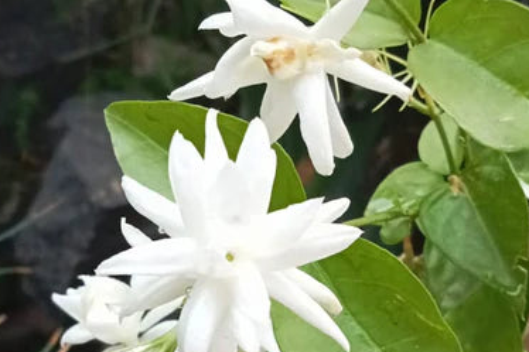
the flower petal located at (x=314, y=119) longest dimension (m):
0.017
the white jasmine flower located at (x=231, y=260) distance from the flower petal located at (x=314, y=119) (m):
0.031
